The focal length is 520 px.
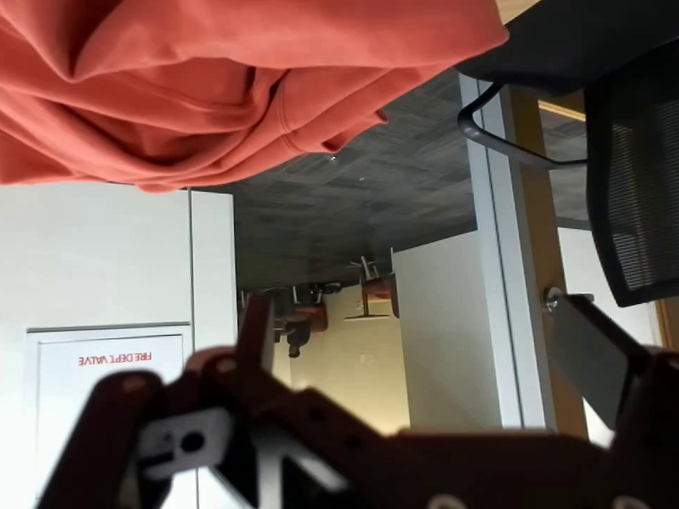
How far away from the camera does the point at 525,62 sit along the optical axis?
3.682 feet

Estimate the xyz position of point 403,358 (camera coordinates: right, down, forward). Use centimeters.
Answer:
(57.3, 94.3, 471.6)

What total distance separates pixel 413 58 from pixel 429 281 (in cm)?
437.4

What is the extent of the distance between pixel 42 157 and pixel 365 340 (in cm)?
466.1

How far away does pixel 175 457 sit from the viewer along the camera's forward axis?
112mm

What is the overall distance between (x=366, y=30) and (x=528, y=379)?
1.33m

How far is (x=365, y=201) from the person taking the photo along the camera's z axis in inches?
134.28

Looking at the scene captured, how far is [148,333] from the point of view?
2.68 metres

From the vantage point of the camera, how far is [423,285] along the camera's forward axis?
4.66 meters

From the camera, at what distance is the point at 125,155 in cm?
38.9

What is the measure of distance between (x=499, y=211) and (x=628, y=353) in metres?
1.47

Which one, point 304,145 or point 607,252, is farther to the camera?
point 607,252

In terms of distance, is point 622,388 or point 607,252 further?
point 607,252

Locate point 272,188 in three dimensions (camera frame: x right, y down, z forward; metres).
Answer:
(-0.398, -0.393, 3.065)

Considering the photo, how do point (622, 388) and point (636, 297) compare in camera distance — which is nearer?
point (622, 388)

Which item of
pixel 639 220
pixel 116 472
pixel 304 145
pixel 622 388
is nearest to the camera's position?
pixel 116 472

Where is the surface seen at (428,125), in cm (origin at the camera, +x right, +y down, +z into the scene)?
(39.9, -58.0, 235.7)

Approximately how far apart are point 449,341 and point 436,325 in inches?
7.21

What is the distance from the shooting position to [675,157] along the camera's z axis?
40.94 inches

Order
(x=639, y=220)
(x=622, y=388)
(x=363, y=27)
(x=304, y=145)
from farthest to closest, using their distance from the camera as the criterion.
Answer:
(x=639, y=220), (x=304, y=145), (x=363, y=27), (x=622, y=388)

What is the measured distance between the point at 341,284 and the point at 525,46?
4.24m

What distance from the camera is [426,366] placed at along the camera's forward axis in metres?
4.55

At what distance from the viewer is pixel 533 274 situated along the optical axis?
1465 millimetres
